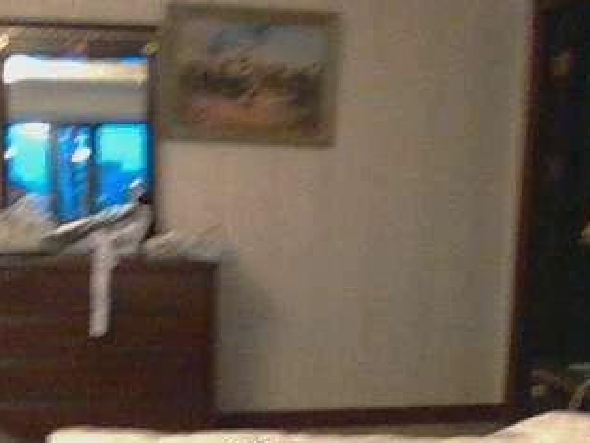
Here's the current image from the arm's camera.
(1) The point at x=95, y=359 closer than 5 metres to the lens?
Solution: Yes.
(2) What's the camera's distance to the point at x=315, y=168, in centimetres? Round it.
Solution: Estimated at 370 centimetres.
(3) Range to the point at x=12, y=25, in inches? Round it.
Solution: About 128 inches from the camera.
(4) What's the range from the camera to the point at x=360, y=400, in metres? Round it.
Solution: Roughly 3.82 metres from the viewpoint.
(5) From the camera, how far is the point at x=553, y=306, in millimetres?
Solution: Roughly 3776 millimetres.
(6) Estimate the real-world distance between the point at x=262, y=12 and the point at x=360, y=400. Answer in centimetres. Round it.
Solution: Around 198 centimetres, point to point.
